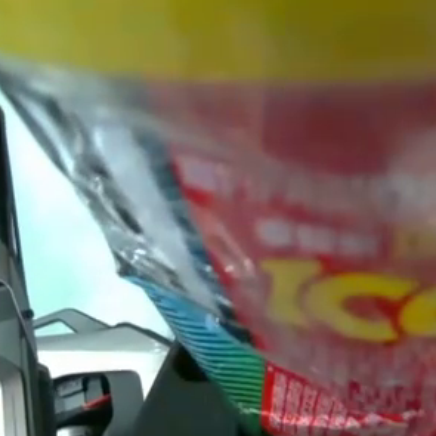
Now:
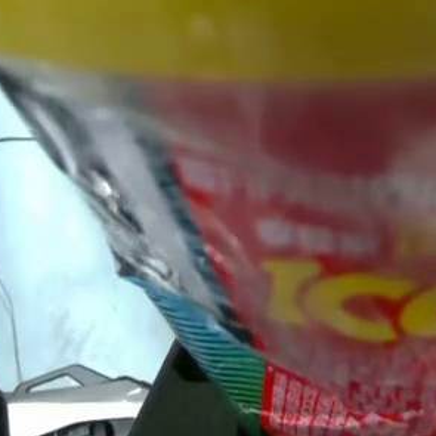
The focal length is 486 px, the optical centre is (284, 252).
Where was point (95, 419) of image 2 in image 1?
[89, 371]
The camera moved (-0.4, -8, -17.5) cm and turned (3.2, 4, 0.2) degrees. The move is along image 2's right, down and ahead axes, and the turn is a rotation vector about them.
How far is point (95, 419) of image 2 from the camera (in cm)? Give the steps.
In image 1: (89, 371)
Lens distortion: small
Without the rotation = (89, 371) rotated by (-3.2, -4, -0.2) degrees = (45, 405)
Disparity in x = 45 − 95 = -50 px
Pixels from centre = 45 − 284 = -239 px
Depth = (focal length × move right − pixels from centre × move ahead) / disparity = (486 × (-0.4) − (-239) × (-17.5)) / (-50) = (-194.4 − 4182.5) / (-50) = -4376.9 / (-50) = 87.5 cm
